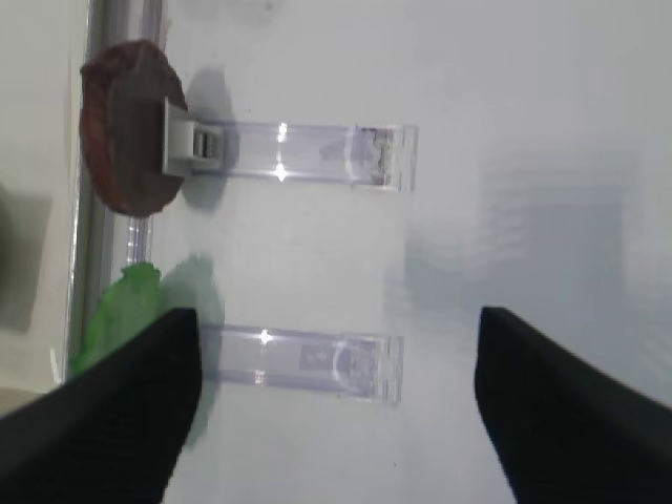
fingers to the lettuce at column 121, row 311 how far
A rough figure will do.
17cm

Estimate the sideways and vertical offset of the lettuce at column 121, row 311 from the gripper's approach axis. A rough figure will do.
11cm left, 6cm down

